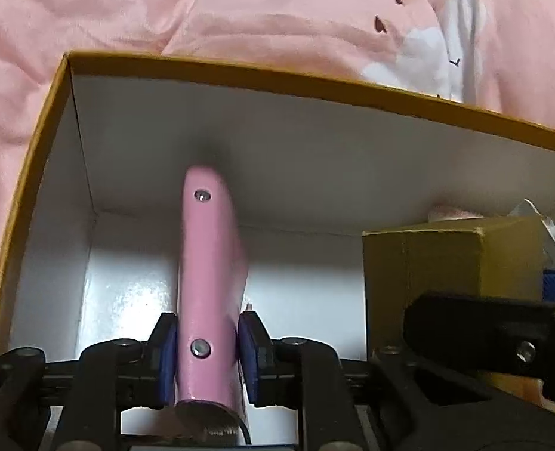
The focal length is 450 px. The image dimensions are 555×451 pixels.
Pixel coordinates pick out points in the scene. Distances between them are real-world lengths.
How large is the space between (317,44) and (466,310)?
243mm

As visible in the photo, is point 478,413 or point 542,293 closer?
point 478,413

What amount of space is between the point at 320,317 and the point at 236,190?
0.082 metres

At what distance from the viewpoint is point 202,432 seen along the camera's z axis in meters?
0.126

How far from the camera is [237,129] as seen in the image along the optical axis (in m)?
0.183

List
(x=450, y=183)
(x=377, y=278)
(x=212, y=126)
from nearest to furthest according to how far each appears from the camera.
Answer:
(x=377, y=278) → (x=212, y=126) → (x=450, y=183)

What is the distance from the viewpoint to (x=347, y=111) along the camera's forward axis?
177 mm

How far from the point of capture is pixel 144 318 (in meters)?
0.213

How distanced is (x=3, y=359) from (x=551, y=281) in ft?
0.573

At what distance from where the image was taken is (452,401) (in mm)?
80

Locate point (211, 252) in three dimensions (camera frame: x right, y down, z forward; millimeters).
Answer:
(-22, 9, 148)

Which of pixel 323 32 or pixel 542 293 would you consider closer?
pixel 542 293

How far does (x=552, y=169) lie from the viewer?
0.715 ft

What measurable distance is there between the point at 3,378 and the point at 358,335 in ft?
0.633

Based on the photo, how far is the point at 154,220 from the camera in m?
0.238

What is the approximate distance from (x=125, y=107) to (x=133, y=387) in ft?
0.373

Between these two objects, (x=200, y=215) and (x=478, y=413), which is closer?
(x=478, y=413)

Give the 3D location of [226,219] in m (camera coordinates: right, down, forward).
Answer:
(-0.018, -0.002, 0.160)

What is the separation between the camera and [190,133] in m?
0.183

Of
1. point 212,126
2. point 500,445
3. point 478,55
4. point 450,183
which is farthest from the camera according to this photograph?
point 478,55

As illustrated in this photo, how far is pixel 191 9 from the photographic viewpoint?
0.284 metres

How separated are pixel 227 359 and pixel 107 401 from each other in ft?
0.201

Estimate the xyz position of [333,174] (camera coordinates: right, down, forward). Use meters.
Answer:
(0.027, -0.025, 0.215)
